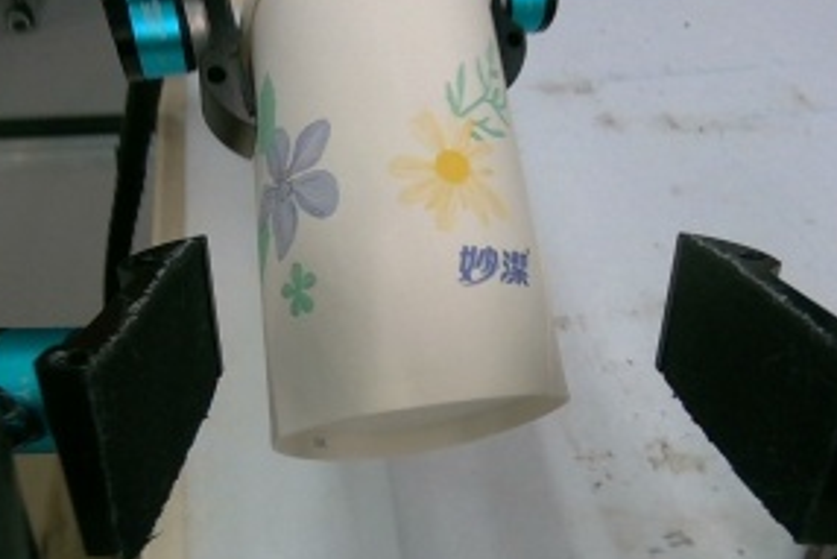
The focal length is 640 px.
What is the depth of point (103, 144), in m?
1.381
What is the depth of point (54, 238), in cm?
119.9
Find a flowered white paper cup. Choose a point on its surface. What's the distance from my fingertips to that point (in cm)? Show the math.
Where the fingertips would meet: pixel (439, 346), depth ≈ 11.2 cm
Flowered white paper cup: pixel (408, 317), depth ≈ 9.4 cm
Forward = object depth − fingertip depth = 9.4 − 11.2 = -1.8 cm
Right of the fingertips ≈ -0.6 cm
Down from the fingertips ≈ -0.5 cm
Straight-line distance = √(forward² + right² + down²) = √((-1.8)² + (-0.6)² + (-0.5)²) = 2.0 cm
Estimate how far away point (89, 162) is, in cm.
134.3
